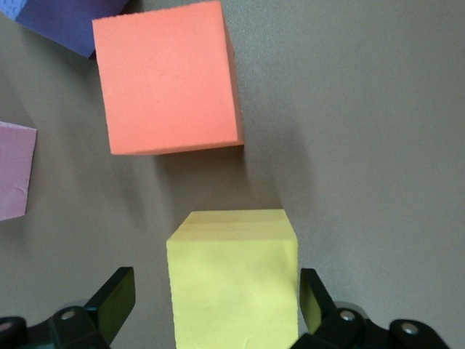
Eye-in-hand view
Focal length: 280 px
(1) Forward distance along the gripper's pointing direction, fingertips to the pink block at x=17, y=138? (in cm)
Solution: 2.3 centimetres.
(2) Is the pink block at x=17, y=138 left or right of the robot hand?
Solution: Left.
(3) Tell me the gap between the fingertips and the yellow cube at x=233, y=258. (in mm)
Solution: 42 millimetres.
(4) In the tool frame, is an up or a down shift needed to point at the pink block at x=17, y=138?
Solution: Up.
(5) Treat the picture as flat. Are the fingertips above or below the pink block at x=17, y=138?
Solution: Below.
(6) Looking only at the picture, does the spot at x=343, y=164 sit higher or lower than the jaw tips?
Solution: Higher.
